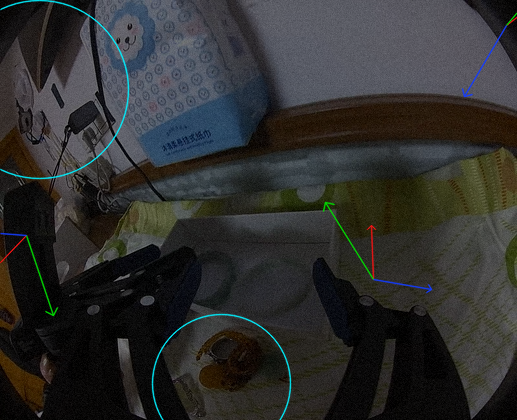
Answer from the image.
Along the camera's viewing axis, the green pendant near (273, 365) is 12.0 cm out.
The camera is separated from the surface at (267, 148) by 20.6 cm.
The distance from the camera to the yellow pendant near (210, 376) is 12.1 cm.
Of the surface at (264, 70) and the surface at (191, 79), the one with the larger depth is the surface at (264, 70).
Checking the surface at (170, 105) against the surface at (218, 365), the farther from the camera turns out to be the surface at (170, 105).
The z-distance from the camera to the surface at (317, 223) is 16.2 cm.
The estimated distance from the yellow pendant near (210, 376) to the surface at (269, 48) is 31.5 cm.
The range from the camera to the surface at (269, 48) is 15.4 cm.
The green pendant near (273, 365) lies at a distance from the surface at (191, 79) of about 23.6 cm.
